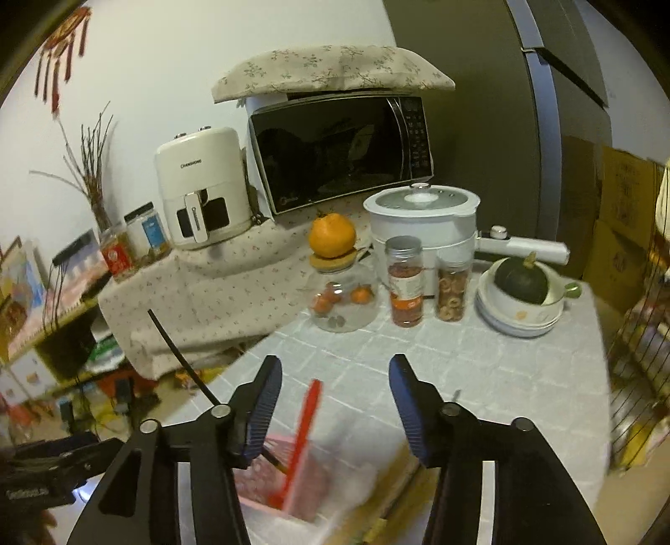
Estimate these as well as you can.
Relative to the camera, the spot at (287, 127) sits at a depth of 462 millimetres.
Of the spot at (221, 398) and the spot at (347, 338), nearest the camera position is the spot at (221, 398).
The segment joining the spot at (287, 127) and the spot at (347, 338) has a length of 451 millimetres.
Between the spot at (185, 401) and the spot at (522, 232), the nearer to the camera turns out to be the spot at (522, 232).
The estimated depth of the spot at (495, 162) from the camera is 575 millimetres.
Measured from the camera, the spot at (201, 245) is 571 millimetres away.
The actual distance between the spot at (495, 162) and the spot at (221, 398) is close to 881 millimetres.
